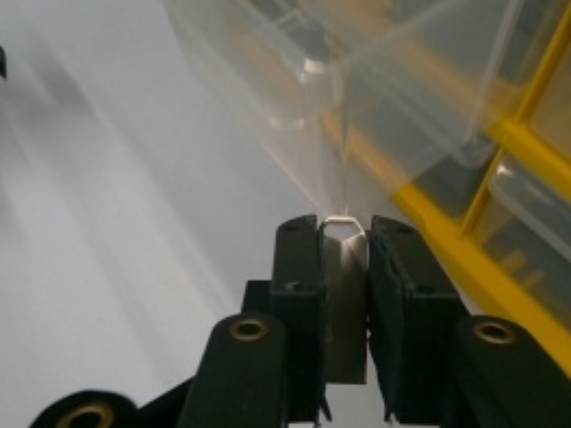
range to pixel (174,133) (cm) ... 36.5
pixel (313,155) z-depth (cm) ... 14.2
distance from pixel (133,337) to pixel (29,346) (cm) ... 6.3
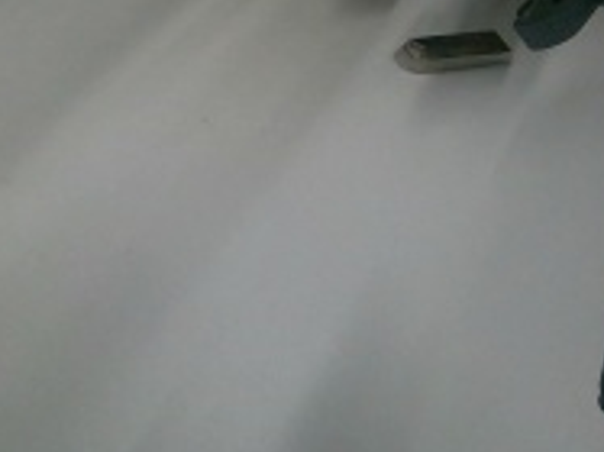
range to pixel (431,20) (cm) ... 25.5
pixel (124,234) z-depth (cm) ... 17.4
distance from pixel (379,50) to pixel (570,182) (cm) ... 7.3
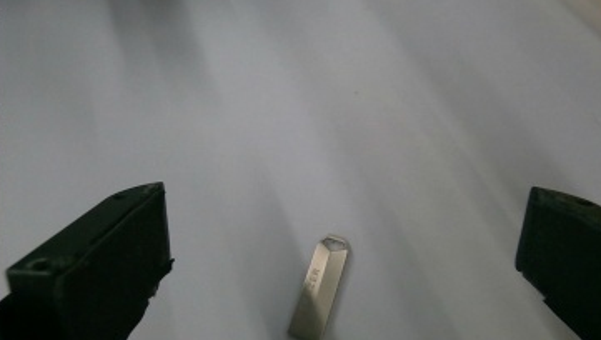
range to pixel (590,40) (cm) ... 17.5
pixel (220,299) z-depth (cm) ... 13.5
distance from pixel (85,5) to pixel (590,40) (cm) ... 28.0
